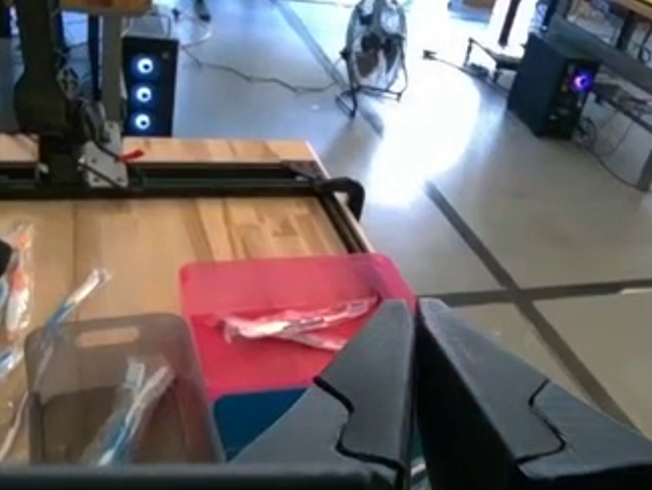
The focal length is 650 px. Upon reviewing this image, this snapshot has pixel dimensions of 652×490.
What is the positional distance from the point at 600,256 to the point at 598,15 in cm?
166.3

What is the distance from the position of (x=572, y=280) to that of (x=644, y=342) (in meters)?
0.352

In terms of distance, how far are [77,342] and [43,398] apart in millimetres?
64

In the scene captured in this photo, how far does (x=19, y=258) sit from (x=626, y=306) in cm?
221.0

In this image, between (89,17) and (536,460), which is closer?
(536,460)

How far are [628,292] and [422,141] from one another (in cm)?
125.5

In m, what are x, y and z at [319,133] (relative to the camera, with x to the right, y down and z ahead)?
(-0.024, -0.535, 3.125)

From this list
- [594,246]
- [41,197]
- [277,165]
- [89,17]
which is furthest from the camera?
[594,246]

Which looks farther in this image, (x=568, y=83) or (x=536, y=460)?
(x=568, y=83)

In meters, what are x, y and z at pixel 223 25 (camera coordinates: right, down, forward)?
(-0.631, -1.372, 4.066)

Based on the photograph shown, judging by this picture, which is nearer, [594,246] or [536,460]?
[536,460]

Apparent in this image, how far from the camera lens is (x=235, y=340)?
2.369ft

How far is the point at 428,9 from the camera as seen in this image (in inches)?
189.97

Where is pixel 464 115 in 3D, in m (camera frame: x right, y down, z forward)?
(0.782, -0.729, 3.616)

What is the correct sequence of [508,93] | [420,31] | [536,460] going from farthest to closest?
[420,31]
[508,93]
[536,460]

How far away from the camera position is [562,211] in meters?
2.901

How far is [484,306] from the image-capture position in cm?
224.9

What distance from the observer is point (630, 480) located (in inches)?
1.48

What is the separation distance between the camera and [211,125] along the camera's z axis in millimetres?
2994

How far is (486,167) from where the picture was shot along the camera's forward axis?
3.116 m

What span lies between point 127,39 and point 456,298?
1491 millimetres

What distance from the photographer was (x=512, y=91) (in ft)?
12.233

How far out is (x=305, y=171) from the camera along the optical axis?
103.6cm
